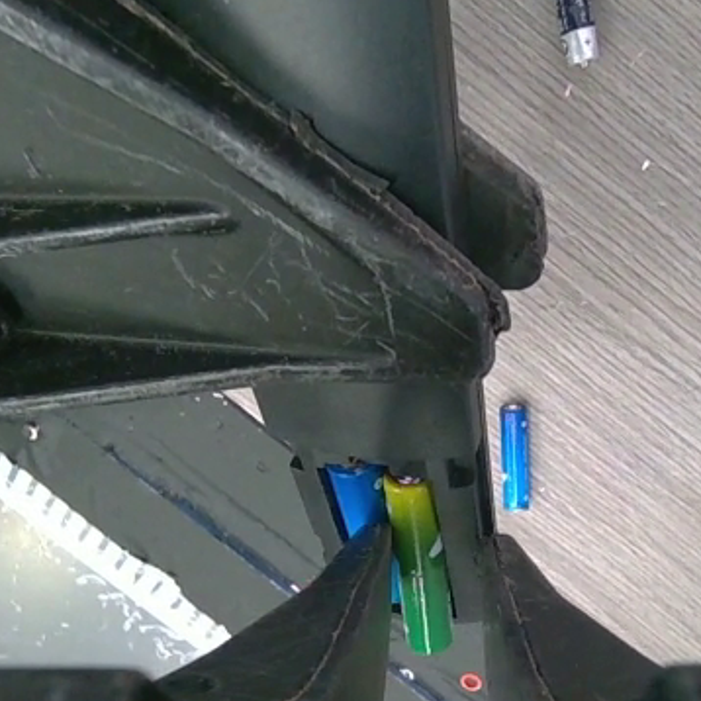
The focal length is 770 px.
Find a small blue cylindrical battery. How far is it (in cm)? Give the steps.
Location: (514, 414)
Endpoints: (514, 404), (514, 510)
Size in pixels = 510 - 404 = 106 px
True size ≈ 4.2 cm
Depth = focal length × true size / size in pixels = 770 × 4.2 / 106 = 30.5 cm
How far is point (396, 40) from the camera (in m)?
0.082
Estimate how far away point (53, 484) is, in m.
0.360
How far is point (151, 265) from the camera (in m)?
0.098
